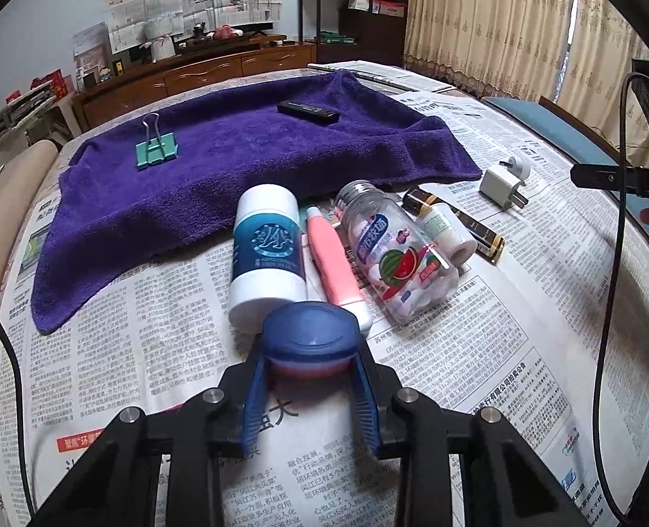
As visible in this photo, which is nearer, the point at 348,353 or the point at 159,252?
the point at 348,353

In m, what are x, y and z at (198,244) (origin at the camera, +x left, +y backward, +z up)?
(0.080, -0.167, 0.012)

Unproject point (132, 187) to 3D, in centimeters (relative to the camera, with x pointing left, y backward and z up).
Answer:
(17.0, -20.5, 7.0)

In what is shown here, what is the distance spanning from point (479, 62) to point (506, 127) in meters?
2.241

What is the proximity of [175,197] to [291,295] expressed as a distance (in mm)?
95

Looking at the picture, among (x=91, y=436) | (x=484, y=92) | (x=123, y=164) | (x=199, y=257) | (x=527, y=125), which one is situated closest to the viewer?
(x=91, y=436)

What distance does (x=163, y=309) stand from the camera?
0.450 feet

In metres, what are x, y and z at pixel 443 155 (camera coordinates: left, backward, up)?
(-0.102, -0.213, 0.092)

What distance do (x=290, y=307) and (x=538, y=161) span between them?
1.328ft

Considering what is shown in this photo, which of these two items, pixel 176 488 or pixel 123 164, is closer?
pixel 176 488

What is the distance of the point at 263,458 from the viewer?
0.311 feet

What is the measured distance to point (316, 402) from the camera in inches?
4.43

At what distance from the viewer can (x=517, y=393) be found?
0.366ft

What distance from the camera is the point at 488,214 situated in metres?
0.201

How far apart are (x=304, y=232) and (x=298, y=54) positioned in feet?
7.392

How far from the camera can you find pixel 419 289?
0.406 ft

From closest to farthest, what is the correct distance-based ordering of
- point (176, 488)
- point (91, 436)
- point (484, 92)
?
point (176, 488), point (91, 436), point (484, 92)

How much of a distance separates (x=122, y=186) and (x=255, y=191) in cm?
16.5

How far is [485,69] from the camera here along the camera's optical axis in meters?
1.673

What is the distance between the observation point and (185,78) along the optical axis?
57.78 inches

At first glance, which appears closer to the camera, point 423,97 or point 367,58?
point 423,97

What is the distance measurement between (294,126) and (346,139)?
0.199 ft

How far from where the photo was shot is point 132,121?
0.245 m
